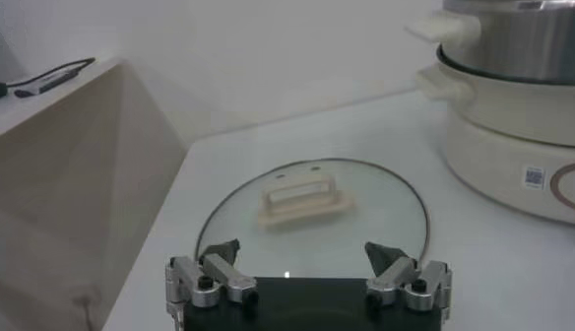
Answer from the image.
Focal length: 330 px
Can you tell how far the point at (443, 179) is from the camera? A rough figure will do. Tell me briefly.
The distance between the lens and the point at (443, 179) is 0.41 m.

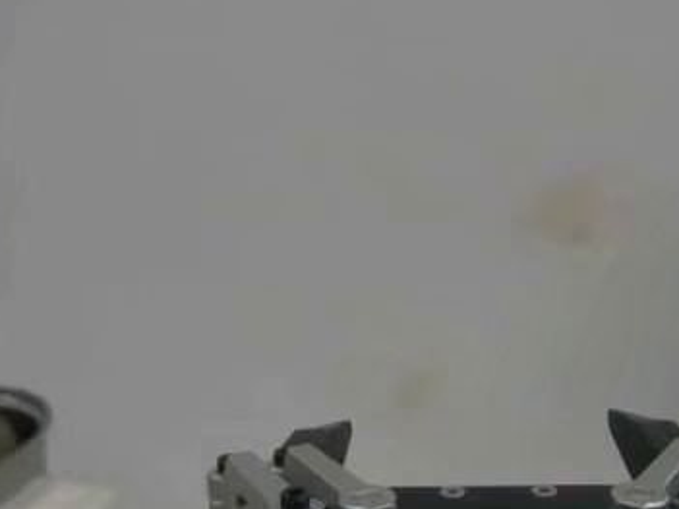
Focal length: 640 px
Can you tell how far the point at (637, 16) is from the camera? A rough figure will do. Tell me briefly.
The distance between the lens and the point at (637, 16) is 0.62 m.

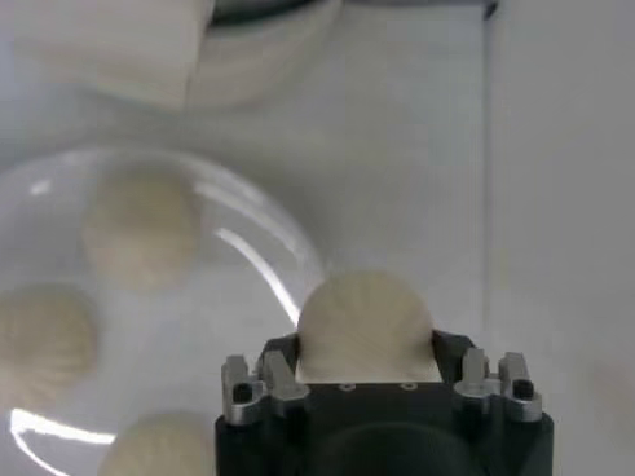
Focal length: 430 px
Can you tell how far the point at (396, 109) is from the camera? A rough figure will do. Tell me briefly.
The distance between the lens and the point at (396, 109) is 0.43 m.

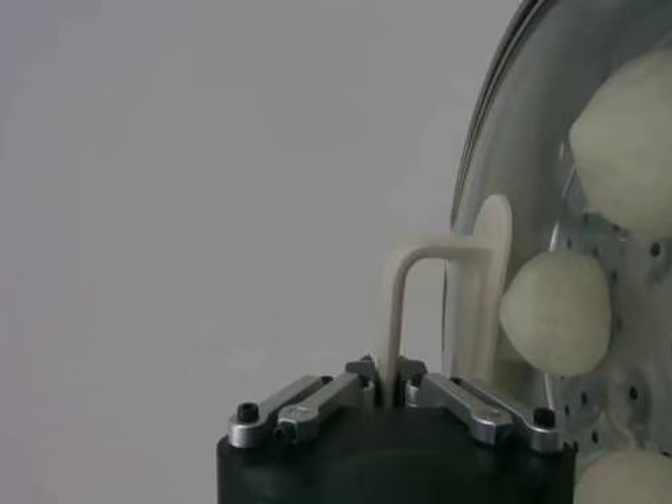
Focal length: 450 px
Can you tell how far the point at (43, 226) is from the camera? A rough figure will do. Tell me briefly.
The distance between the lens and the point at (43, 226) is 0.49 m.

